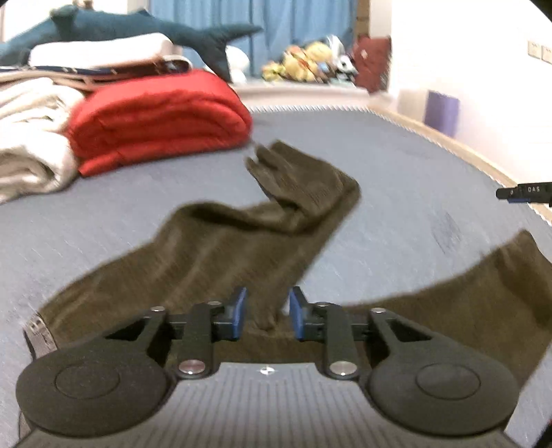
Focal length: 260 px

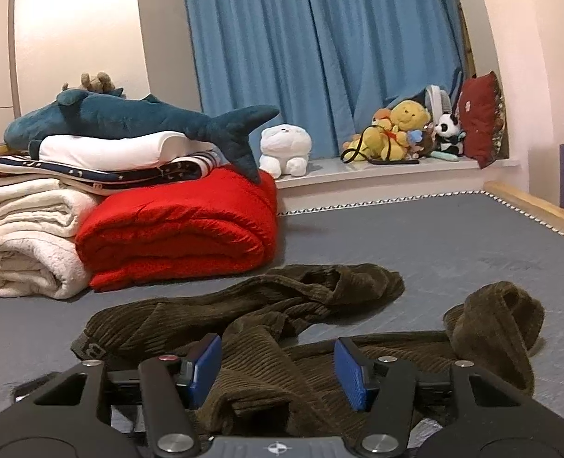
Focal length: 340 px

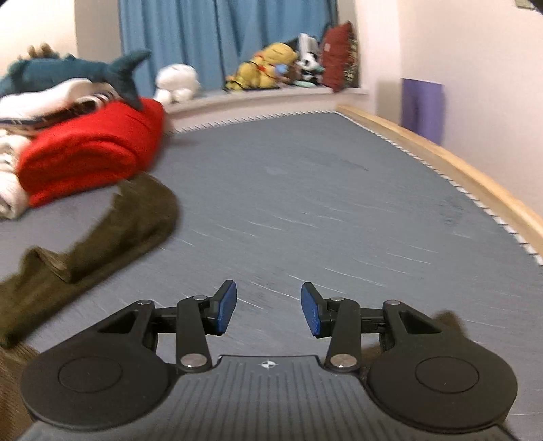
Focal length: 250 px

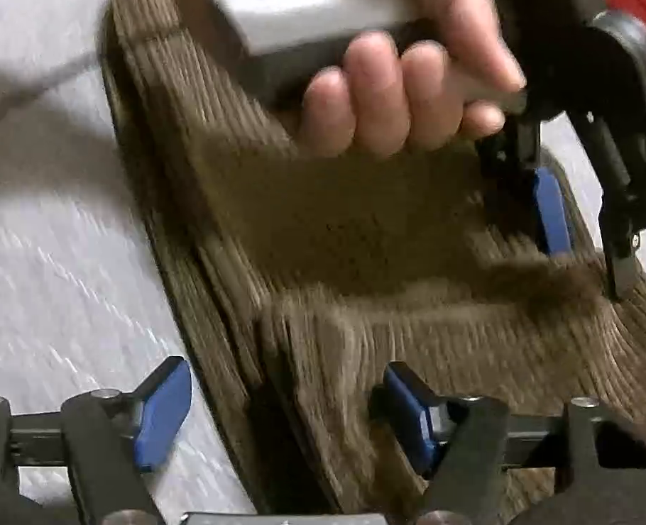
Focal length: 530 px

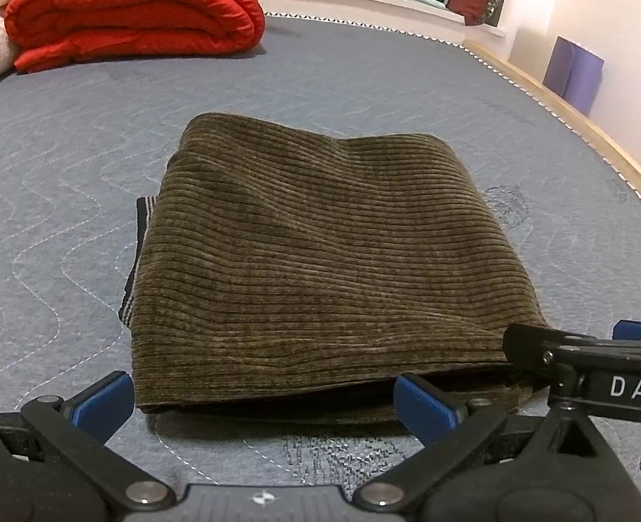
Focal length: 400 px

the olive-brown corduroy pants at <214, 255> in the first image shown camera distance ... 386 mm
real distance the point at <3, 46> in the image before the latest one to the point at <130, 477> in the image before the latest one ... 307 mm
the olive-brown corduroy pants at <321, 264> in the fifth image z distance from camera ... 255 mm
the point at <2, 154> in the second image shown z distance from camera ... 1164 mm
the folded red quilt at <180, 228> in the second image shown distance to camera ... 867 mm
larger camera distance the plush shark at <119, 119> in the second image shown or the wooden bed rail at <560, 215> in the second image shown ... the plush shark
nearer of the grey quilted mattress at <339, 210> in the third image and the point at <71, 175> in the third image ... the grey quilted mattress at <339, 210> in the third image
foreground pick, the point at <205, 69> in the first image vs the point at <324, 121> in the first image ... the point at <205, 69> in the first image
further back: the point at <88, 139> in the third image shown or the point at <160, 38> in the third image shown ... the point at <160, 38> in the third image shown
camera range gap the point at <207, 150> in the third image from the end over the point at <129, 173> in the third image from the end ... 149 mm
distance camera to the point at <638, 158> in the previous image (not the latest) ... 191 mm
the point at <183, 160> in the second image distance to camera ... 987 mm
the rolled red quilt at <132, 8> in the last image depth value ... 656 mm
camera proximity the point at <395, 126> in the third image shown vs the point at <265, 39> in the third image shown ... the point at <395, 126> in the third image shown
